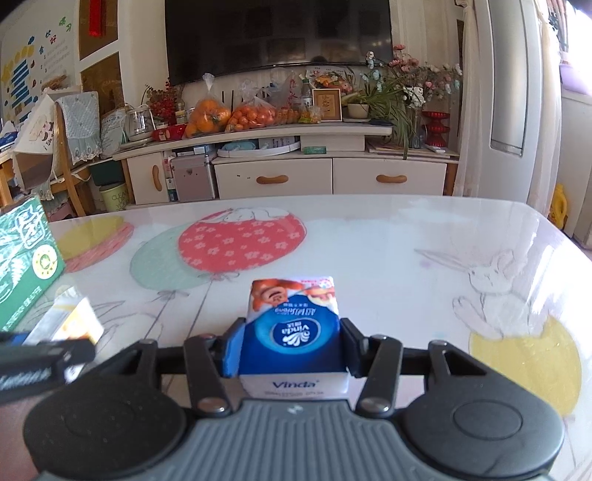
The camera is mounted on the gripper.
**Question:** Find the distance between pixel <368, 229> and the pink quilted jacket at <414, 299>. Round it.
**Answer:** no pink quilted jacket in view

